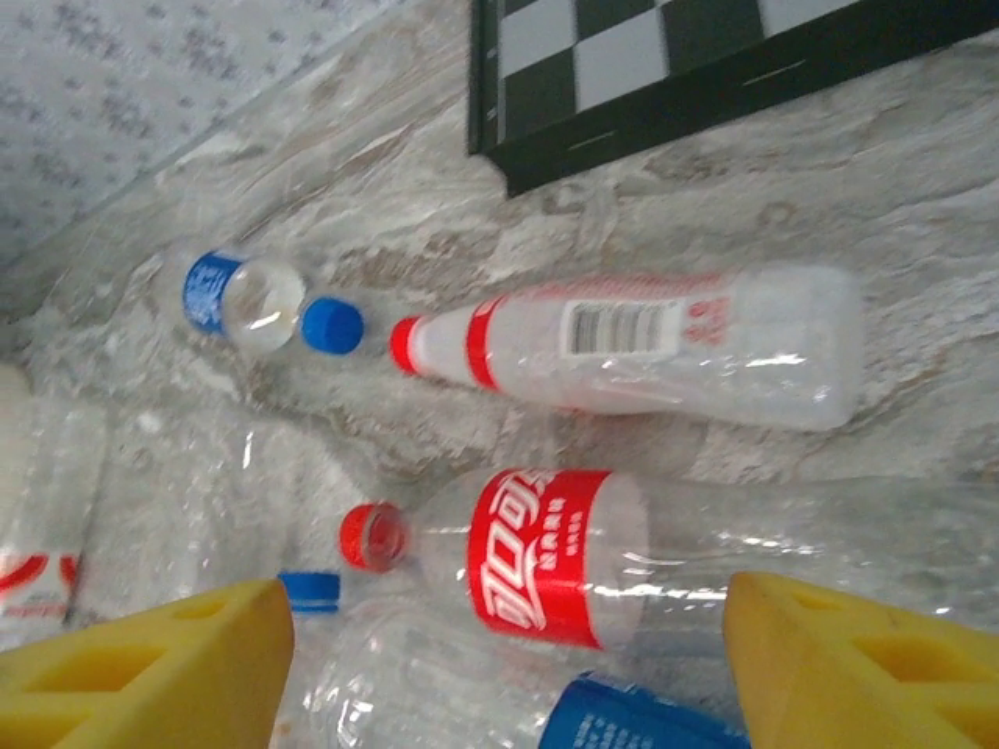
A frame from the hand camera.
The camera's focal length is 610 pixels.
Panning a tight window horizontally from the red-labelled bottle at [562, 554] toward the red cap at [401, 345]: is that a pan to the left or right? -> left
If a caption for this image read 'the red-labelled bottle at [562, 554] is on the right, the red cap at [401, 345] is on the left', would the caption contain an error? -> no
